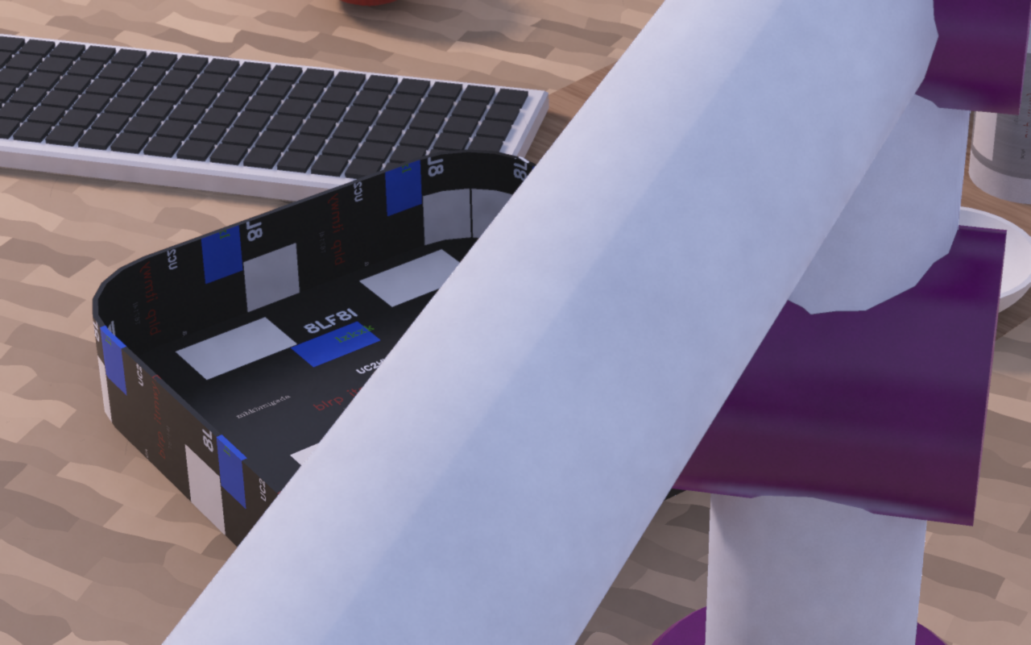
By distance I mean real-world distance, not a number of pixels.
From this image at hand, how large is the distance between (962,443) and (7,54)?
794 millimetres

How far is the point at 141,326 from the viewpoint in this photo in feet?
3.901

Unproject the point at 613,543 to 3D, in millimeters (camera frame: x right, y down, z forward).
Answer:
(23, 53, 592)

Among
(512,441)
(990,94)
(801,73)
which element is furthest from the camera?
(990,94)

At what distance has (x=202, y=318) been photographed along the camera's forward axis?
1211 mm

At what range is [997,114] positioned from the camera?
1.292 meters

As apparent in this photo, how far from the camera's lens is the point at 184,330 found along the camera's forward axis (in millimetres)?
1208

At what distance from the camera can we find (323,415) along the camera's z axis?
1.152 m

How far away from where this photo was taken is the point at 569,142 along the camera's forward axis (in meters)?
0.669

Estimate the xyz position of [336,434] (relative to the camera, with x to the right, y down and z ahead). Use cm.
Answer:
(-4.2, 2.7, 58.6)

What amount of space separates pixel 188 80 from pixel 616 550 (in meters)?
0.859

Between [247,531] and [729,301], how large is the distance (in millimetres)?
463

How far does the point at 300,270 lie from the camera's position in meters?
1.235

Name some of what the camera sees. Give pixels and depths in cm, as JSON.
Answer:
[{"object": "keyboard", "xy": [237, 118], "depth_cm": 136.6}]

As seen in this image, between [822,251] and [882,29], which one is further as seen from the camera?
[822,251]

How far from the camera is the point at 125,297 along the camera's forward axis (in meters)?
1.174

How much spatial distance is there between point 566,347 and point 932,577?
0.493 metres

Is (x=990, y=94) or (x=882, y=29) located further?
(x=990, y=94)
